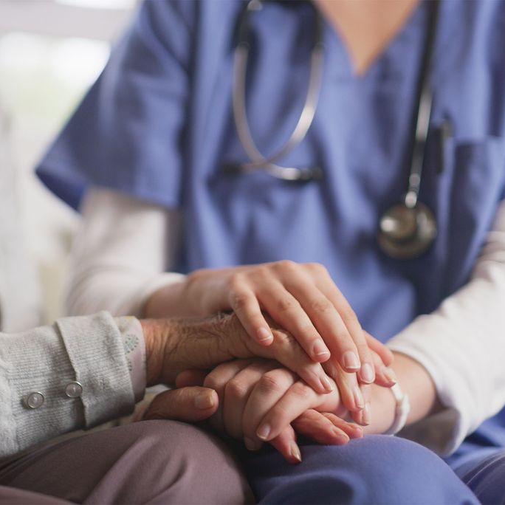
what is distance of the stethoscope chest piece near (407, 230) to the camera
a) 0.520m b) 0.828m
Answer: b
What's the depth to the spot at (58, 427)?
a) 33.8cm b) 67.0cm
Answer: b
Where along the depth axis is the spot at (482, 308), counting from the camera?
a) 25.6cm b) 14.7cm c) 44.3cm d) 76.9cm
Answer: d
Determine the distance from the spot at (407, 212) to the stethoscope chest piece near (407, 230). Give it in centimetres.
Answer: 1.4cm
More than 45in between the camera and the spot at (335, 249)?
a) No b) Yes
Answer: a
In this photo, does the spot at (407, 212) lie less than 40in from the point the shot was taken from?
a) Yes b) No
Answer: a
